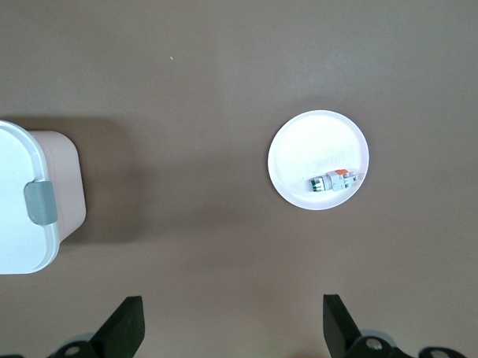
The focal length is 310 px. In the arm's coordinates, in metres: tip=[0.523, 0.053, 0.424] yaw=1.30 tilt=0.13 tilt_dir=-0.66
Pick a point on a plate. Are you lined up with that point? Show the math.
Plate: pixel (319, 142)
Where the gripper would land: (257, 168)
Gap right in the picture: about 0.116 m
Gap up in the picture: about 0.049 m
Picture right, in the arm's axes = (cos(yaw), sin(yaw)) = (cos(1.30), sin(1.30)) = (0.267, 0.964)
Picture up, in the arm's axes = (-sin(yaw), cos(yaw)) = (-0.964, 0.267)
Move = gap right * picture right + gap up * picture up = 0.116 * (0.267, 0.964) + 0.049 * (-0.964, 0.267) = (-0.016, 0.125) m
Target = tip + move = (0.523, 0.053) + (-0.016, 0.125) = (0.507, 0.178) m
Length of the move = sqrt((-0.016)^2 + 0.125^2) = 0.126 m
Lined up (within 0.02 m)? 0.126 >= 0.02, so no
